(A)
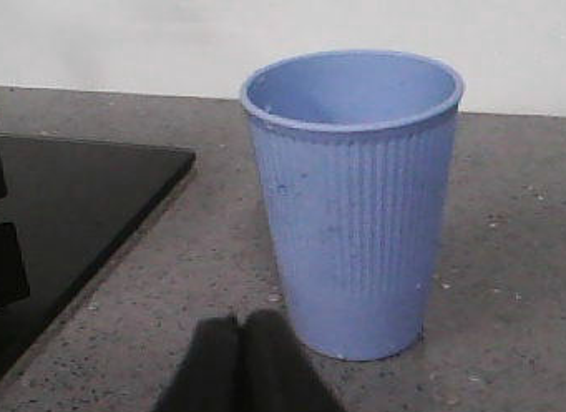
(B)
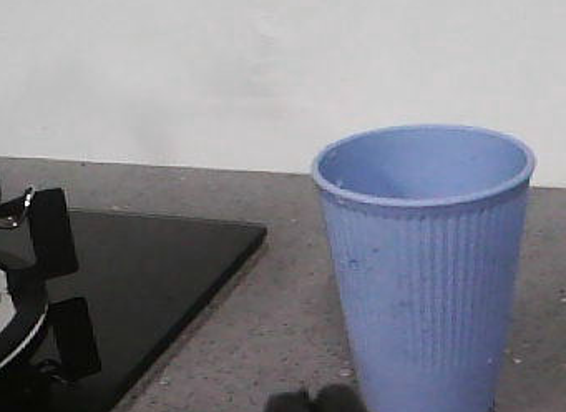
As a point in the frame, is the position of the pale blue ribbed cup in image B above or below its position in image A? below
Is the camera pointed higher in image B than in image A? yes
